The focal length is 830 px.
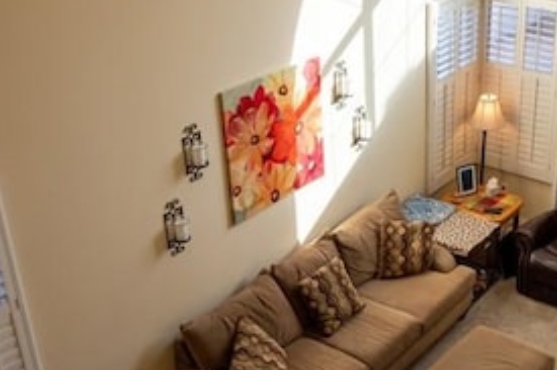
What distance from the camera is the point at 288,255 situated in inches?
258

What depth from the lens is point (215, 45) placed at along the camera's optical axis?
545 centimetres

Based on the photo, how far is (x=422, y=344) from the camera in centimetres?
649

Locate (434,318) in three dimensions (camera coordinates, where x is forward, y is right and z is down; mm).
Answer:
(6501, 1234, 1063)

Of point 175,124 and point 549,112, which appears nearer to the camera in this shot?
point 175,124

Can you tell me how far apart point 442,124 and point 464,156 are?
0.65 m

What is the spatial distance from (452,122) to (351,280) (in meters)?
2.22

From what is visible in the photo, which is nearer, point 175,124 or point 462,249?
point 175,124

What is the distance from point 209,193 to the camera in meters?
5.74

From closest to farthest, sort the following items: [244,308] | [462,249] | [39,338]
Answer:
[39,338] < [244,308] < [462,249]

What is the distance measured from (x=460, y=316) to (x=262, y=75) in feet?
9.04

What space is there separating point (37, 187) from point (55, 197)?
13 cm

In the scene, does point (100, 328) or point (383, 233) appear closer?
point (100, 328)

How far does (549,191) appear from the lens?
26.3ft

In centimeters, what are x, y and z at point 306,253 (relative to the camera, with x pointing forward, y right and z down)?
(644, 23, 53)

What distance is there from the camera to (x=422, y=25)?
23.7 ft

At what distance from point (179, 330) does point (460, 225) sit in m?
2.88

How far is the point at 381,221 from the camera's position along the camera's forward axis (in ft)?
22.8

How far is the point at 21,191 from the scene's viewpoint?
4696 millimetres

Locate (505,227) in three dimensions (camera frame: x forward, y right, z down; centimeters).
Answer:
(774, 216, 41)

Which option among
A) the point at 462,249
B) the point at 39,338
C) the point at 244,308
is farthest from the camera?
the point at 462,249

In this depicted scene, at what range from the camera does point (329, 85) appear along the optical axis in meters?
6.42

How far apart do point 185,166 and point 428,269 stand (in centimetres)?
247
